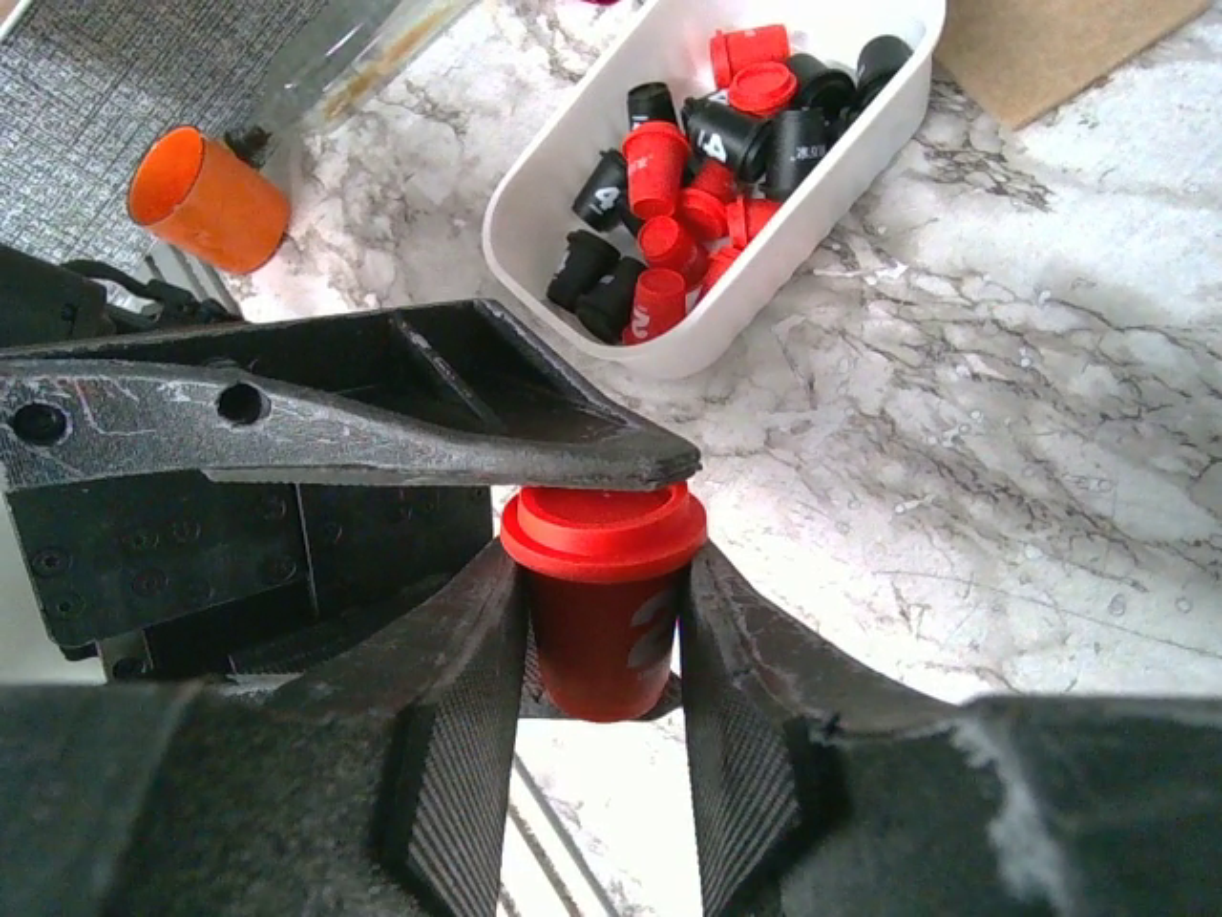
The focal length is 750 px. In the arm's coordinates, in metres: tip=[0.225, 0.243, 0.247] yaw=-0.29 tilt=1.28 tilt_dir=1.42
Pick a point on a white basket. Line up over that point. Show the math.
White basket: pixel (527, 220)
Going straight down, the gripper lands at: (586, 553)
Error right in the image ≈ -0.132 m
Error up in the image ≈ 0.255 m
Image right, in the arm's axes = (cos(yaw), sin(yaw)) = (cos(-0.29), sin(-0.29)) = (0.958, -0.286)
Image up, in the arm's axes = (-sin(yaw), cos(yaw)) = (0.286, 0.958)
Move = error right × image right + error up × image up = -0.132 × (0.958, -0.286) + 0.255 × (0.286, 0.958) = (-0.054, 0.282) m
Target = tip + move = (0.225, 0.243) + (-0.054, 0.282) = (0.171, 0.525) m
Distance to move = √((-0.054)² + 0.282²) = 0.287 m
Lined up before moving (within 0.02 m)? 0.287 ≥ 0.02, so no
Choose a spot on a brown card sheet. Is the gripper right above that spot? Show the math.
Brown card sheet: pixel (1020, 56)
Going straight down, the gripper lands at: (586, 553)
Error right in the image ≈ 0.135 m
Error up in the image ≈ 0.286 m
Image right, in the arm's axes = (cos(yaw), sin(yaw)) = (cos(-0.29), sin(-0.29)) = (0.958, -0.286)
Image up, in the arm's axes = (-sin(yaw), cos(yaw)) = (0.286, 0.958)
Move = error right × image right + error up × image up = 0.135 × (0.958, -0.286) + 0.286 × (0.286, 0.958) = (0.211, 0.235) m
Target = tip + move = (0.225, 0.243) + (0.211, 0.235) = (0.436, 0.478) m
Distance to move = √(0.211² + 0.235²) = 0.316 m
Lined up (within 0.02 m)? 0.316 ≥ 0.02, so no
